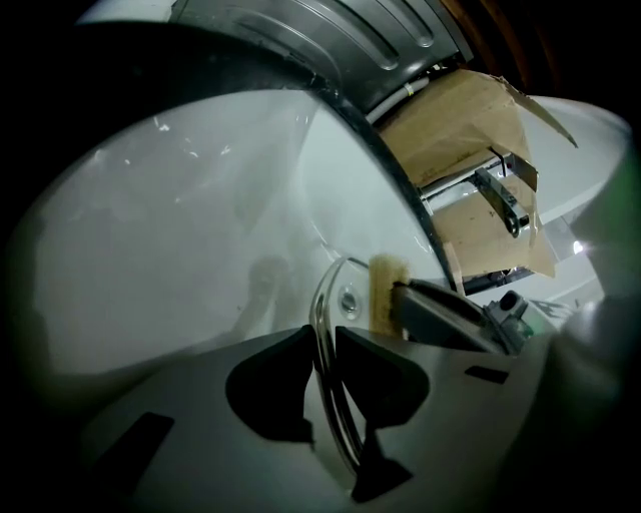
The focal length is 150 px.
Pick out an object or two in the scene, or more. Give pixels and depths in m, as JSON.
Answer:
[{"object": "small round drain", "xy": [347, 298], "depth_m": 0.250}]

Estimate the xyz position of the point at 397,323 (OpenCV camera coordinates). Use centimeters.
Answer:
(6.1, 5.5, 10.8)

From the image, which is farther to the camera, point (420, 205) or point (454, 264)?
point (454, 264)

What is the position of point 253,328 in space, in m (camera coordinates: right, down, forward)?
(-0.069, 0.076, 0.140)

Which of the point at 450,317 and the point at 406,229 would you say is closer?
the point at 450,317

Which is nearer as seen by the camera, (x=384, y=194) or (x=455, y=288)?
(x=384, y=194)

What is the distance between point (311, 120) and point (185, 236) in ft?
0.52

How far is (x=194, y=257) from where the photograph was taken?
4.29 inches

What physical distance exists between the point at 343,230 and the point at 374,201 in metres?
0.06

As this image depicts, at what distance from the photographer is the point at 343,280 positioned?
0.838ft

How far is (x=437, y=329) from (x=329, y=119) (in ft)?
0.66

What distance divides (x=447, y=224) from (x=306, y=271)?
1.127ft

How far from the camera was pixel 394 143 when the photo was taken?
25.3 cm

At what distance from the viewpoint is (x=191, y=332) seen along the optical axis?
9.9 centimetres

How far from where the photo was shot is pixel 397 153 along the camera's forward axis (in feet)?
0.81

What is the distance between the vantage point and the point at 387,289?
0.12 m

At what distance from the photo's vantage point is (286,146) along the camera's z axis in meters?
0.13

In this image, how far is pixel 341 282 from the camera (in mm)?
251
